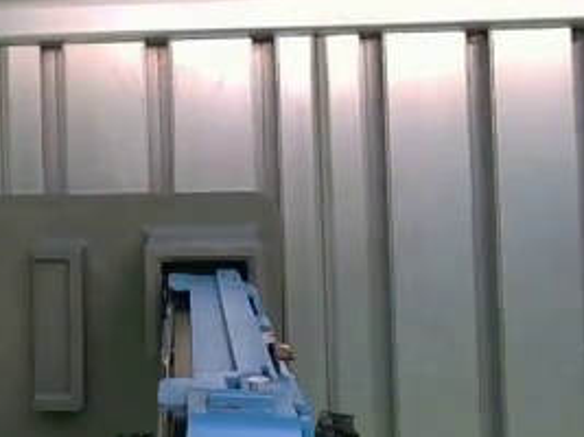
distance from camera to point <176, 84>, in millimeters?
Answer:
317mm
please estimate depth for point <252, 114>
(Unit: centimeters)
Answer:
32.2cm
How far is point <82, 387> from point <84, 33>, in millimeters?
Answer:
128mm
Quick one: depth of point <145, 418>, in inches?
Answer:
12.6in
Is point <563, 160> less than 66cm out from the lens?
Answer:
Yes
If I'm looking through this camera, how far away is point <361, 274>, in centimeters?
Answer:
33.3cm
